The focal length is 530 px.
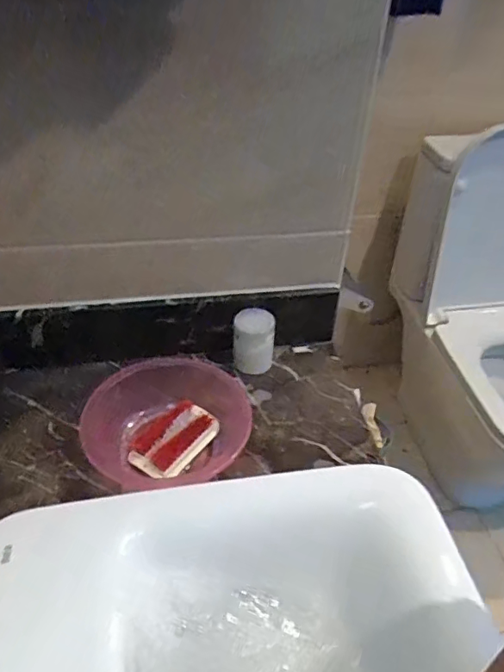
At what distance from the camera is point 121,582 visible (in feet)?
1.553

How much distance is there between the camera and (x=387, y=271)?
141.2 centimetres

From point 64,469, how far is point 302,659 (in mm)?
352

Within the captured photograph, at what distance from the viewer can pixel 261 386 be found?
77.1 centimetres

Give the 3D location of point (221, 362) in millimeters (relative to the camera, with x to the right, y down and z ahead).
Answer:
(-46, 41, 824)

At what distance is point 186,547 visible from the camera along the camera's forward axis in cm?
50.9

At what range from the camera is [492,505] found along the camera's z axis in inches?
52.67

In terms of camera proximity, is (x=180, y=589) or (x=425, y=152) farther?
(x=425, y=152)

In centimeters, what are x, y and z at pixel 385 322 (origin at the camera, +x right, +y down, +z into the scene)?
(37.3, -3.7, 149.1)

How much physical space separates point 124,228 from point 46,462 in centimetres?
30.8

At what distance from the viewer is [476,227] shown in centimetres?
129.8

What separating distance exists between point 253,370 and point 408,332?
773 mm

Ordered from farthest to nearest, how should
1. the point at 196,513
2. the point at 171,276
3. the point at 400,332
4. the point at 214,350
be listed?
1. the point at 400,332
2. the point at 214,350
3. the point at 171,276
4. the point at 196,513

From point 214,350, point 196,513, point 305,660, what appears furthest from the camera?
point 214,350

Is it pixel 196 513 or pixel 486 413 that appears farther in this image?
pixel 486 413

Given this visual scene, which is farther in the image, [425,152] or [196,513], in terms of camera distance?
[425,152]

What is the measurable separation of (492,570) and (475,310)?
0.594 m

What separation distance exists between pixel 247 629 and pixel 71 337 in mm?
455

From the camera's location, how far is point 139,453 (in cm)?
65.2

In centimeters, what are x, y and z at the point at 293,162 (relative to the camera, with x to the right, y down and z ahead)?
(4.9, -20.4, 62.9)

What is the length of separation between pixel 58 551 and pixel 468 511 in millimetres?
1141

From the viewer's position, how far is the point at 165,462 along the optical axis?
650 millimetres

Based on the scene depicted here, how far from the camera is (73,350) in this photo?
764 millimetres
